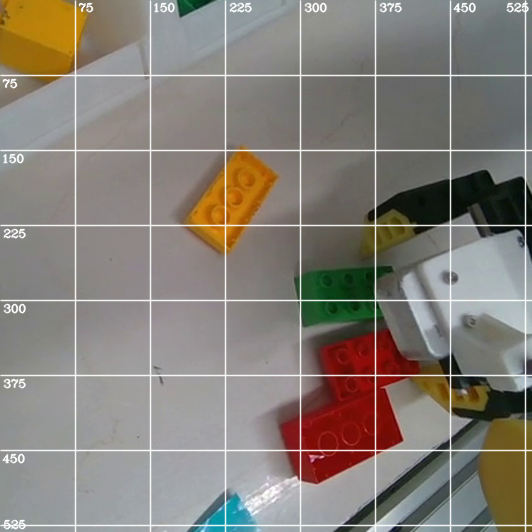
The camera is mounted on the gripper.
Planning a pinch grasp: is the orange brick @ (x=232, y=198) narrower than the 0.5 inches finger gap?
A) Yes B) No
B

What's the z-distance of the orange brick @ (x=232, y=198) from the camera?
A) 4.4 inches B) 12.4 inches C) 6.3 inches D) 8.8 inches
B

